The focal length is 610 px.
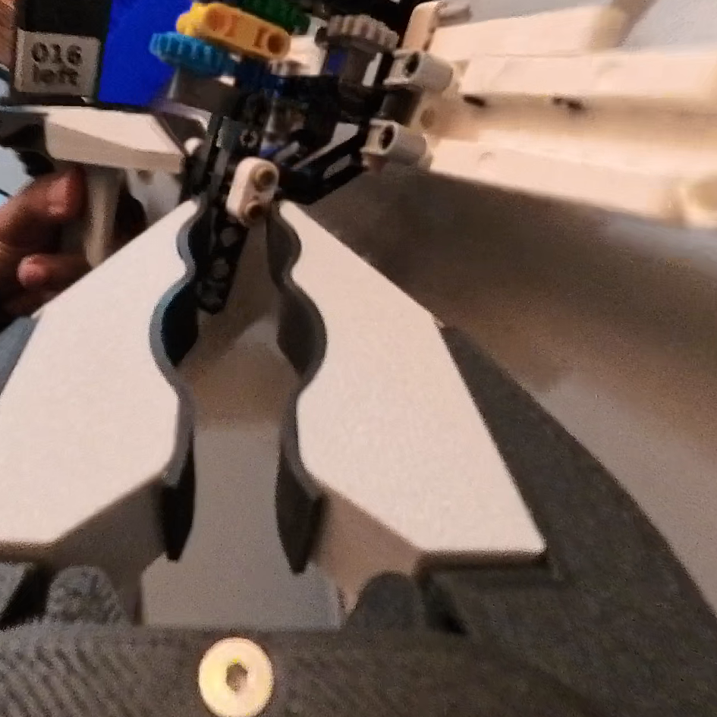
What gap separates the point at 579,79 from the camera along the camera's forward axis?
0.10m

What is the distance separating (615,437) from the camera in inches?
5.20

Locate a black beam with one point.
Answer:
[221, 261]

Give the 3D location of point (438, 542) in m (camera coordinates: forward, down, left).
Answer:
(0.071, 0.018, -0.007)

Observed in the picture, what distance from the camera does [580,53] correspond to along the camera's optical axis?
104mm

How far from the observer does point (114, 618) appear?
0.06 metres

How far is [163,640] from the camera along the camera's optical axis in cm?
5.5

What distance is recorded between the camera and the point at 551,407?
142 mm

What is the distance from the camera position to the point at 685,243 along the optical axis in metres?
0.13

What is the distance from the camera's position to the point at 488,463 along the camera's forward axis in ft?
0.26

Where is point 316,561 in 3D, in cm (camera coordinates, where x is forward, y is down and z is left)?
(8.2, 2.4, 0.6)
